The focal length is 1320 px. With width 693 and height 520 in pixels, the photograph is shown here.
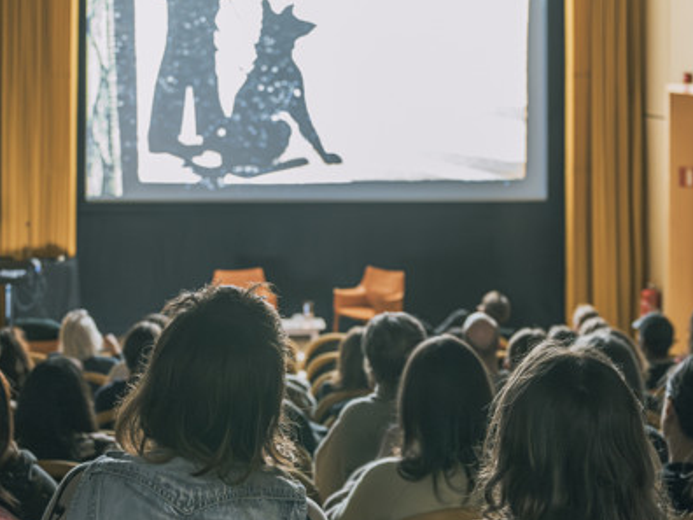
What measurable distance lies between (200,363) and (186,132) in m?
11.7

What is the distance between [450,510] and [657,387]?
10.2ft

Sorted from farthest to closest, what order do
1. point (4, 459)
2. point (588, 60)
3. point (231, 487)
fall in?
1. point (588, 60)
2. point (4, 459)
3. point (231, 487)

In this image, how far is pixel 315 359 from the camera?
8.06 metres

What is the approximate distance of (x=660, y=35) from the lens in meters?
13.1

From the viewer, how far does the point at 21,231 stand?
44.2ft

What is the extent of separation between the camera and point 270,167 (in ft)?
44.8

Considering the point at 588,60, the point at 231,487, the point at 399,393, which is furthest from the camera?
the point at 588,60

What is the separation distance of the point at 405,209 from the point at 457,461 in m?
10.9

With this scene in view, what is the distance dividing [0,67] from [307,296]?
3.95 metres

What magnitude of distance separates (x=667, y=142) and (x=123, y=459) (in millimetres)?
11325

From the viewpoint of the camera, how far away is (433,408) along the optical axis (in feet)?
10.0

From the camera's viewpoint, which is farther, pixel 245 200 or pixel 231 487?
pixel 245 200

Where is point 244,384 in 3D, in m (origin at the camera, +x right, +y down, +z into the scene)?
(-0.16, 0.19, 2.06)

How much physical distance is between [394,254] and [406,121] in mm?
1397

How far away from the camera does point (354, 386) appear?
565 centimetres

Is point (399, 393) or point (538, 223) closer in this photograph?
point (399, 393)

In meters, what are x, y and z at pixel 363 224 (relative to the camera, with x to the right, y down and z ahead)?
(0.17, -0.37, 13.86)

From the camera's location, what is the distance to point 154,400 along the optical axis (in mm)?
2064

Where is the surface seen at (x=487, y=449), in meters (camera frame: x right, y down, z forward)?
(0.24, 0.32, 2.28)

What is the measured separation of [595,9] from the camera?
13562mm

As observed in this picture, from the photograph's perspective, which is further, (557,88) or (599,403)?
(557,88)

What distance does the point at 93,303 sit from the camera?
13758 mm
